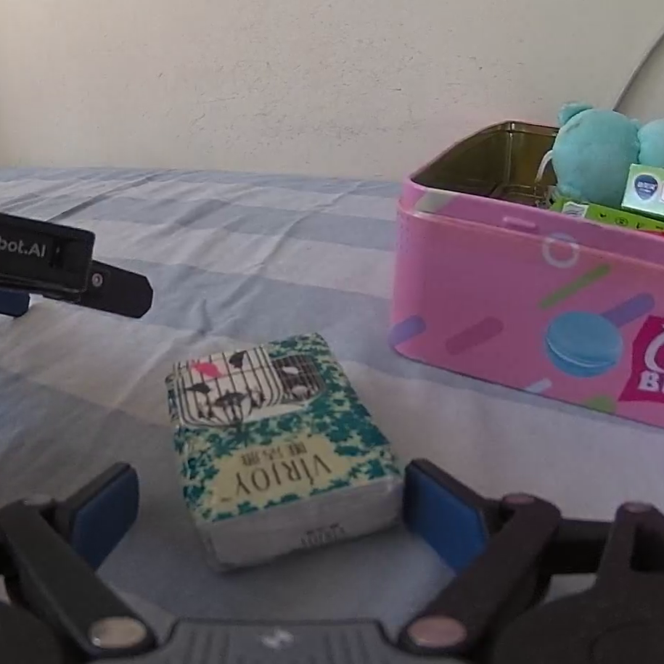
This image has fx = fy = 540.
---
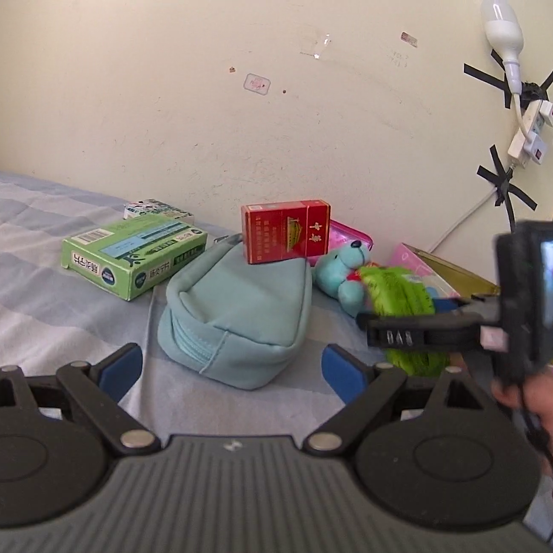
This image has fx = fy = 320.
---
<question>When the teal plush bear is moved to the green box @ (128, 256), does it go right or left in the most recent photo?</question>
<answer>left</answer>
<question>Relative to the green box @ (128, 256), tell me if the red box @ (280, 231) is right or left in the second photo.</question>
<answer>right</answer>
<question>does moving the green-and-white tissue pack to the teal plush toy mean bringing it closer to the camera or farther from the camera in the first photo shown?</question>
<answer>farther</answer>
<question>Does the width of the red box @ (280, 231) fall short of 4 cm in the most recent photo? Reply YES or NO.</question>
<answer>NO</answer>
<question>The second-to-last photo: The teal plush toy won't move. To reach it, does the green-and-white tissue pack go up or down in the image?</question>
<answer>up</answer>
